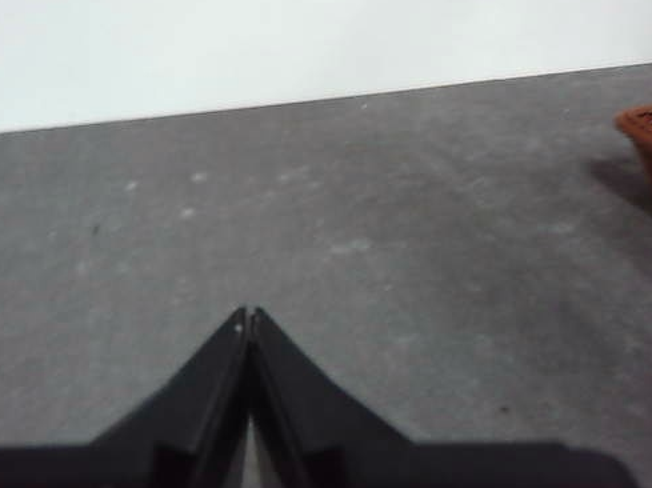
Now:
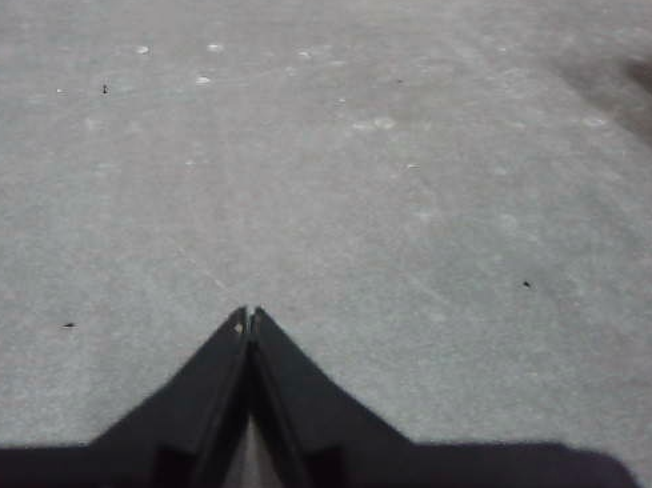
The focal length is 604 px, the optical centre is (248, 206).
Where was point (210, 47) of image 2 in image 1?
[194, 178]
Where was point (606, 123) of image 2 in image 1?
[573, 229]
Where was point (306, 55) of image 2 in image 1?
[284, 179]
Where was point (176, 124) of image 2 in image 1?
[163, 261]
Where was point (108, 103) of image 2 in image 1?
[99, 244]
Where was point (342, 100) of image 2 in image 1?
[320, 223]
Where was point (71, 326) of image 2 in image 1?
out of view
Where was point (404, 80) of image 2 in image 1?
[378, 198]
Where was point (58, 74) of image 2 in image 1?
[51, 217]
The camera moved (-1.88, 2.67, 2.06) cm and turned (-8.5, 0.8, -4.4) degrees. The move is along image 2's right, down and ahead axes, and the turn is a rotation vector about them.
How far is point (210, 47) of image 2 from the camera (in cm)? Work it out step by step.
Same point in image 1: (194, 178)
Lens distortion: small
With the camera's turn undone = (194, 178) rotated by (8.5, -0.8, 4.4) degrees = (190, 82)
Disparity in y = 82 − 47 = 35 px
Pixels from centre = 82 − 206 = -124 px
Depth = (focal length × move down − pixels from centre × move ahead) ÷ disparity = (604 × 2.67 − (-124) × 2.06) ÷ 35 = (1612.68 − (-255.44)) ÷ 35 = 1868.12 ÷ 35 = 53.4 cm
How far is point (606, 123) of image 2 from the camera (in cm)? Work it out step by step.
Same point in image 1: (573, 229)
Lens distortion: small
With the camera's turn undone = (573, 229) rotated by (8.5, -0.8, 4.4) degrees = (564, 164)
Disparity in x = 564 − 606 = -42 px
Pixels from centre = 564 − 248 = 316 px
Depth = (focal length × move right − pixels from centre × move ahead) ÷ disparity = (604 × (-1.88) − 316 × 2.06) ÷ (-42) = (-1135.52 − 650.96) ÷ (-42) = -1786.48 ÷ (-42) = 42.5 cm
